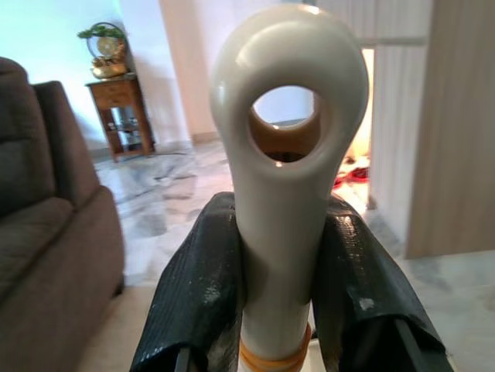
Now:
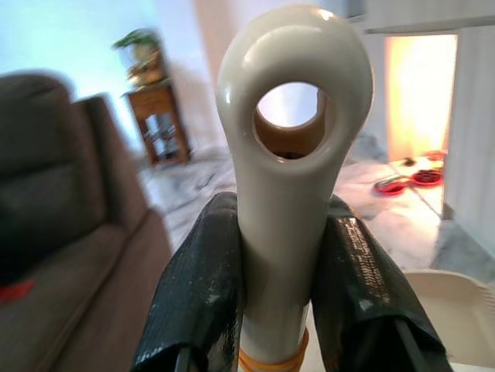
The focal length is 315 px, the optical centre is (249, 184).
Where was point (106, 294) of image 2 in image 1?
[51, 255]
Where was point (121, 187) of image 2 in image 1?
[71, 166]
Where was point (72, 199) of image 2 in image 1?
[22, 172]
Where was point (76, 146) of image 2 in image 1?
[29, 125]
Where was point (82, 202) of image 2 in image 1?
[32, 175]
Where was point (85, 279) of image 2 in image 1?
[31, 241]
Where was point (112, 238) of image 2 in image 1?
[60, 208]
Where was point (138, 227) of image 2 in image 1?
[86, 202]
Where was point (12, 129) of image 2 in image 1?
out of view
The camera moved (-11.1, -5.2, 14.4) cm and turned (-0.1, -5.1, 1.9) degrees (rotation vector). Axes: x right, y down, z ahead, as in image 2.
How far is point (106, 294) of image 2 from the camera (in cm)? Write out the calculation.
Same point in image 1: (51, 255)
Lens distortion: small
Corrected for the turn = (51, 255) rotated by (0.1, 5.1, -1.9) degrees = (90, 257)
Shift in y = 257 - 294 = -37 px
Pixels from centre = 257 - 184 = 73 px
Depth = (focal length * move down - pixels from centre * move ahead) / shift = (315 * (-5.2) - 73 * 14.4) / (-37) = (-1638 - 1051.2) / (-37) = -2689.2 / (-37) = 72.7 cm
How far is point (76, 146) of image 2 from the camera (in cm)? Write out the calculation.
Same point in image 1: (29, 125)
Lens distortion: small
Corrected for the turn = (29, 125) rotated by (0.1, 5.1, -1.9) degrees = (67, 134)
Shift in y = 134 - 146 = -12 px
Pixels from centre = 134 - 184 = -50 px
Depth = (focal length * move down - pixels from centre * move ahead) / shift = (315 * (-5.2) - (-50) * 14.4) / (-12) = (-1638 - (-720)) / (-12) = -918 / (-12) = 76.5 cm
